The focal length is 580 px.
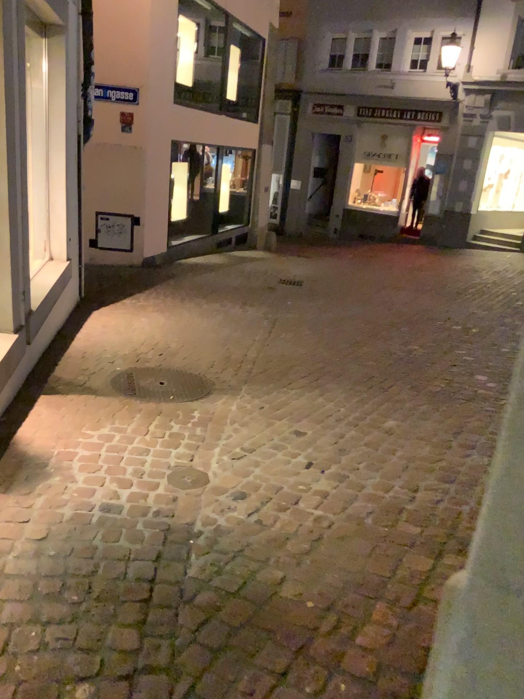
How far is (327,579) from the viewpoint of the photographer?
197 centimetres

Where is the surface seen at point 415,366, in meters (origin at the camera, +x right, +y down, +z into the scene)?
(1.18, 0.18, 4.42)

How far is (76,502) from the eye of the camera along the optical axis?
7.68ft

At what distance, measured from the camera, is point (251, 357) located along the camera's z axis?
455 centimetres

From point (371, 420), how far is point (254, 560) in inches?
58.8

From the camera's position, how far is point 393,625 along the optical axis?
1753 mm

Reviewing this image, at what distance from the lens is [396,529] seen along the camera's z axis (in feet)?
7.38

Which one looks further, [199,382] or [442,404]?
[199,382]

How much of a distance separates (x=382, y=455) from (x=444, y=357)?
6.43 ft

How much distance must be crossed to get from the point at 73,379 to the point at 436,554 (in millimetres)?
2520

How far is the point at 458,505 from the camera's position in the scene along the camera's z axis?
2.41 meters

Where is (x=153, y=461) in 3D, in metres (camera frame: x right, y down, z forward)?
(-0.52, 0.57, 2.76)

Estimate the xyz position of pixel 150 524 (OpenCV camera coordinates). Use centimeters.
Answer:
(-43, 71, 226)

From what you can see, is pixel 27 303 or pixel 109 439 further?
pixel 27 303

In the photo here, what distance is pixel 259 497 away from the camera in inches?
98.8

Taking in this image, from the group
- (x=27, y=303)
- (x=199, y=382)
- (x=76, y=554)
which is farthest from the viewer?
(x=199, y=382)

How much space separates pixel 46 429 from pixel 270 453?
1.16 metres

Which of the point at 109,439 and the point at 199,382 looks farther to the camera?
the point at 199,382

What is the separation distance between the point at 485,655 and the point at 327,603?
0.85m

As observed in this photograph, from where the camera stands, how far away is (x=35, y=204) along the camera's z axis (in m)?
4.70

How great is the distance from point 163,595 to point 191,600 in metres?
0.09

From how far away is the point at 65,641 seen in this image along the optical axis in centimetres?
165

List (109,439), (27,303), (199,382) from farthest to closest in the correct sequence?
(199,382), (27,303), (109,439)
